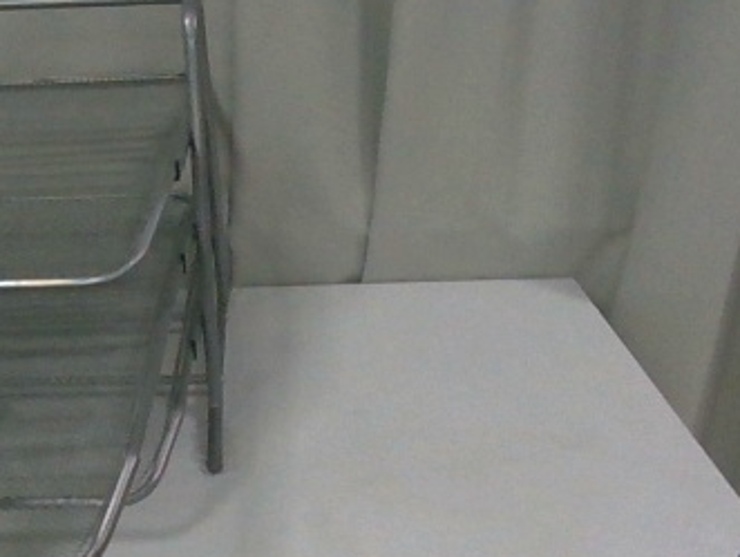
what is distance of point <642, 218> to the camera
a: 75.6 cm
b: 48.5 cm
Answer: a
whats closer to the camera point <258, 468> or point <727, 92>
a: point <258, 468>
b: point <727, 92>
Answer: a
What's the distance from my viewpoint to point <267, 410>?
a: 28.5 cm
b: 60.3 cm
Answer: b
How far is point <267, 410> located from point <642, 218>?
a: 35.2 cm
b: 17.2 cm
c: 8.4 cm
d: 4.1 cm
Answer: a
